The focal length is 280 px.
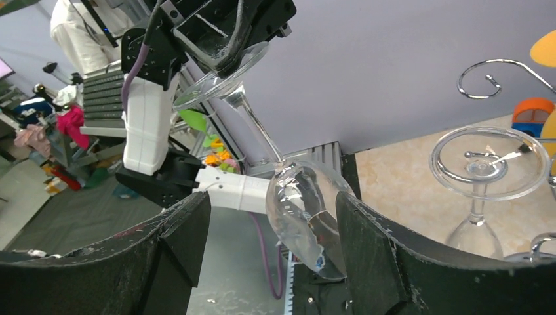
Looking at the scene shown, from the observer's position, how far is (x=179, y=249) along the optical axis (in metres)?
0.104

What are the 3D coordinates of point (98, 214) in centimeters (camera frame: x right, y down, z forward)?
(-166.9, 50.9, 260.2)

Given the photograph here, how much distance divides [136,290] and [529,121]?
28.79 inches

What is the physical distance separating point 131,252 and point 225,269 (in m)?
0.634

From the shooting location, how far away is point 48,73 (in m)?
2.794

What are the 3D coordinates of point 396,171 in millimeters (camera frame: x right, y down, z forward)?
(275, 29, 659)

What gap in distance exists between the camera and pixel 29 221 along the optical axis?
9.928 feet

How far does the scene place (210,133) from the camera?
1.097m

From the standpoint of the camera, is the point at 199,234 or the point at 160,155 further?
the point at 160,155

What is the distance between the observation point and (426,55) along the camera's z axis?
2.056ft

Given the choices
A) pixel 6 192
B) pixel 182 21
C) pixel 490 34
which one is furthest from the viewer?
pixel 6 192

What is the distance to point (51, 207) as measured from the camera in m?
3.166

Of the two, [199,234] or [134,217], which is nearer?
[199,234]

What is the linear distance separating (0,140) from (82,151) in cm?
80.9

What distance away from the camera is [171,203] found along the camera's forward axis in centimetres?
48.5

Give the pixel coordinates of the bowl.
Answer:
(308, 210)

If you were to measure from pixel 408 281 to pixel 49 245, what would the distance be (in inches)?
131.77

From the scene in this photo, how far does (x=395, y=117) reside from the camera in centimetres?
74.2
